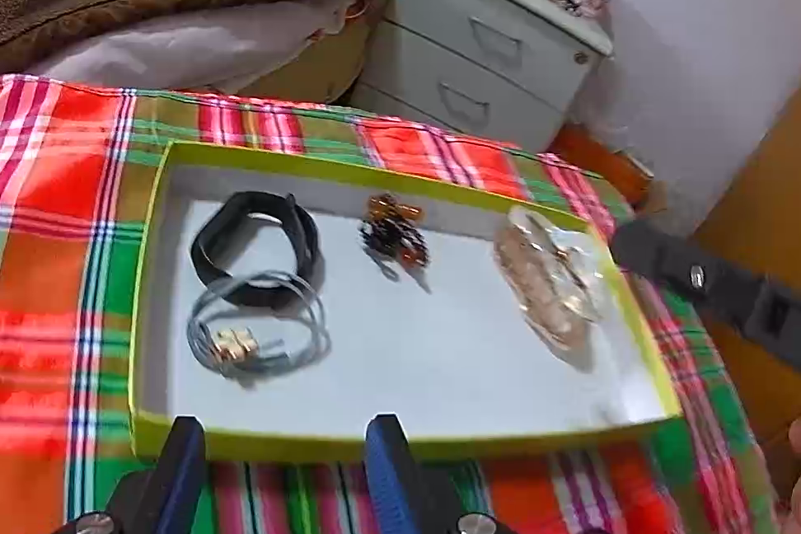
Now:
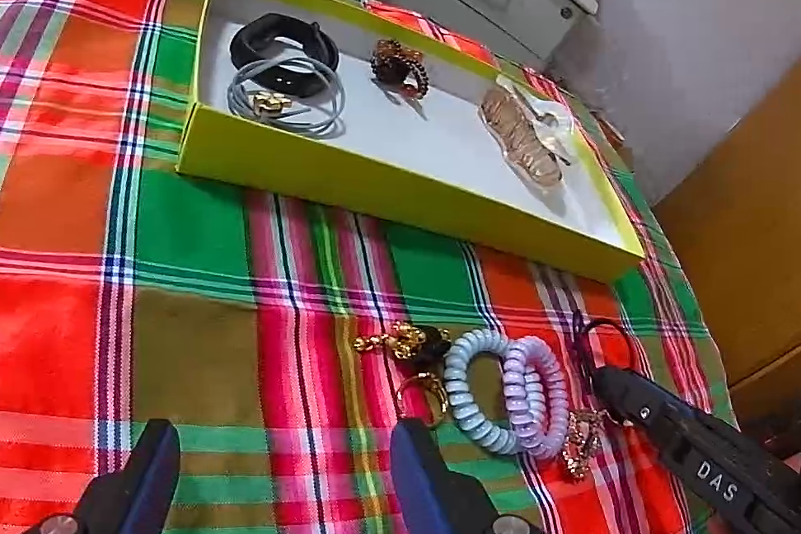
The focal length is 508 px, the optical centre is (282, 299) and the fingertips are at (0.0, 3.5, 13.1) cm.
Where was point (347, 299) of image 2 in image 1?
out of view
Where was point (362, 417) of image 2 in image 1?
out of view
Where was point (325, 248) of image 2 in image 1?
[302, 521]
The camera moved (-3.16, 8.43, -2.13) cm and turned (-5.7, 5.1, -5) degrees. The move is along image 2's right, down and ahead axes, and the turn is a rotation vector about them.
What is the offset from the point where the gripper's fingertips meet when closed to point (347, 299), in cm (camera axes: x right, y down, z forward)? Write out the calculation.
In image 1: out of view, so can't triangulate
Estimated depth ≈ 19.3 cm
Right of the camera = (x - centre x) × depth / focal length = (347 - 282) × 19.3 / 508 = 2.5 cm
Down from the camera = (y - centre y) × depth / focal length = (299 - 299) × 19.3 / 508 = 0.0 cm
From the fingertips = (right, down, depth) - fingertips = (2.5, 0.0, 19.3) - (0.0, 3.5, 13.1) = (2.5, -3.5, 6.2) cm
Between the fingers? no
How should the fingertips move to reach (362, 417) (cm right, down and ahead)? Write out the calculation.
In image 1: out of view, so can't triangulate
Estimated depth ≈ 17.0 cm
Right of the camera ≈ 2.7 cm
Down from the camera ≈ 4.1 cm
From the fingertips = (right, down, depth) - fingertips = (2.7, 4.1, 17.0) - (0.0, 3.5, 13.1) = (2.7, 0.6, 3.9) cm
Between the fingers? no
